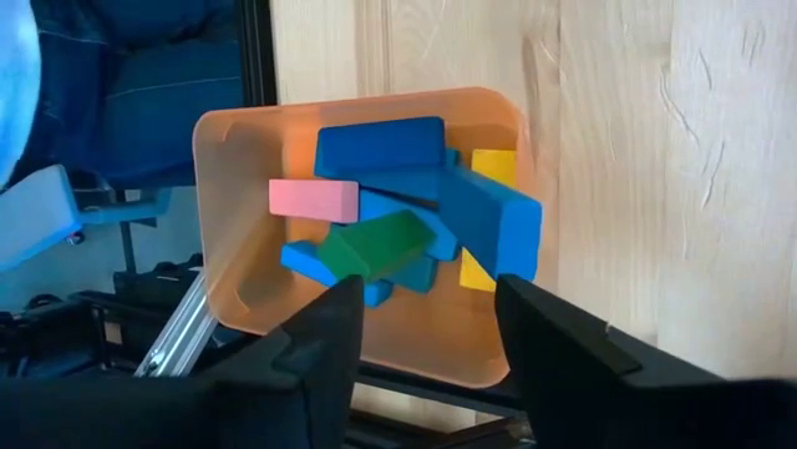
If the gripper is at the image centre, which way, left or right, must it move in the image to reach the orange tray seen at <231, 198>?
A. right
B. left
B
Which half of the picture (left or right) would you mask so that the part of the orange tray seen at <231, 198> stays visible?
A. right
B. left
A
